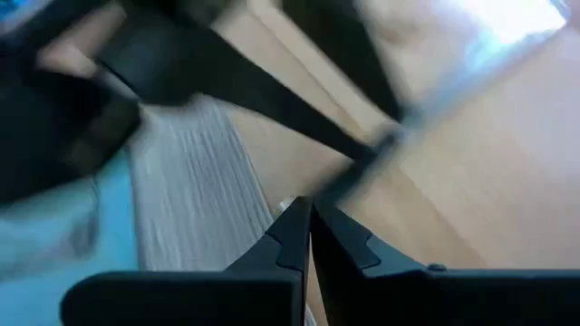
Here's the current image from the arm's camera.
Query: how far is the point at [237, 69] from the point at [558, 248] in real life
Use a full sentence.
Result: distance from the point at [558, 248] to the point at [237, 69] is roughly 0.150 m
Query: Estimate the true distance between the point at [444, 74] and the point at [576, 164]. Use a full sentence.
Result: The actual distance between the point at [444, 74] and the point at [576, 164] is close to 0.083 m.
Query: Let me know the depth of the point at [408, 27]. Use a full sentence.
Result: From the viewpoint of this photo, the point at [408, 27] is 0.215 m away.
Query: does the camera sit more than 0.3 m from the point at [576, 164]
Result: no
